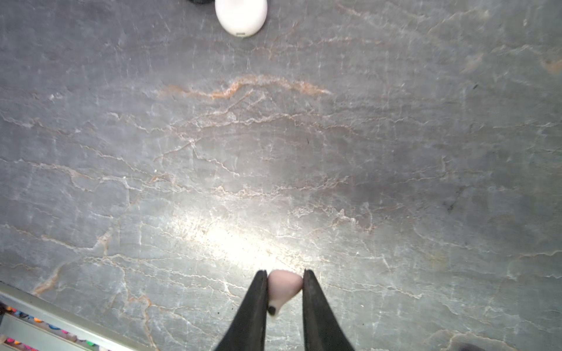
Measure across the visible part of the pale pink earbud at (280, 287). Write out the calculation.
Actual span ~ 1.4 cm
Opposite edges: (268, 276), (291, 298)
Apparent span = sqrt((291 - 268)**2 + (298 - 276)**2) = 32 px
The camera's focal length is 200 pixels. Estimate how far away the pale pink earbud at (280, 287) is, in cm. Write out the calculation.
Depth = focal length * actual span / apparent span = 200 * 1.4 / 32 = 8.8 cm
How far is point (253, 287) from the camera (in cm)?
8.0
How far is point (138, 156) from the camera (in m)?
0.20
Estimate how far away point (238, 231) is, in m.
0.20
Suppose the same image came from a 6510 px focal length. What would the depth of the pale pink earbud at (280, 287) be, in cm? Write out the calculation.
Depth = focal length * actual span / apparent span = 6510 * 1.4 / 32 = 284.8 cm
